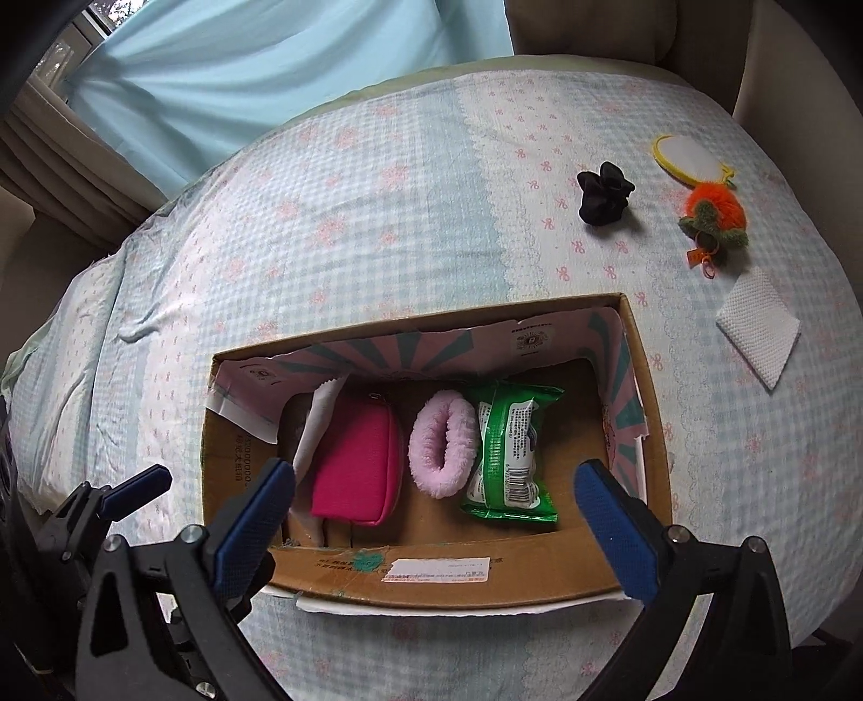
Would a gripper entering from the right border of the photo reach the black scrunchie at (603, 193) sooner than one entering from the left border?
Yes
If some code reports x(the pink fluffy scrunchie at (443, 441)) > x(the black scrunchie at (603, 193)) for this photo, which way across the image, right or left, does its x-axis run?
Left
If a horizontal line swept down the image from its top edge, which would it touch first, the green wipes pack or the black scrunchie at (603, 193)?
The black scrunchie
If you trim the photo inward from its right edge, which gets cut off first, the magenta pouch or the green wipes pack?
The green wipes pack
